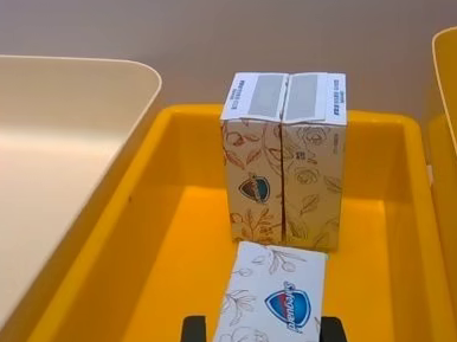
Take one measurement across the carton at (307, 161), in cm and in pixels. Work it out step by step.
Real size: about 3.4 cm
Opposite edges: (283, 161), (342, 161)
Size in the image = 342 - 283 = 59 px
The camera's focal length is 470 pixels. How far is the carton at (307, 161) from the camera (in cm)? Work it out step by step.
Distance = focal length * real size / size in the image = 470 * 3.4 / 59 = 27.1 cm
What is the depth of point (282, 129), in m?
0.257
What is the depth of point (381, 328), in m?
0.276
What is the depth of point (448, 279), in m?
0.209
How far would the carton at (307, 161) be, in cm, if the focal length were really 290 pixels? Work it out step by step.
Distance = focal length * real size / size in the image = 290 * 3.4 / 59 = 16.7 cm
